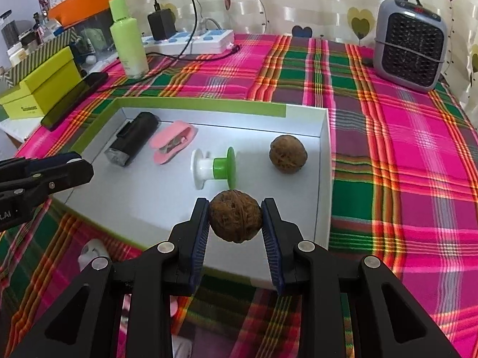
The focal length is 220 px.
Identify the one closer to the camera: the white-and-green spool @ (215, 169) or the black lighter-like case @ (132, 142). The white-and-green spool.
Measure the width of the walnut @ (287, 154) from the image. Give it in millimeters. ~29 mm.
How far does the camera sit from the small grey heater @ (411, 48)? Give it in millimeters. ~213 mm.
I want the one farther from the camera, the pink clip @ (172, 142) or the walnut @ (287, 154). The pink clip.
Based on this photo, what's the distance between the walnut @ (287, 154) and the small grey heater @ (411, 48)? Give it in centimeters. ~26.1 cm.
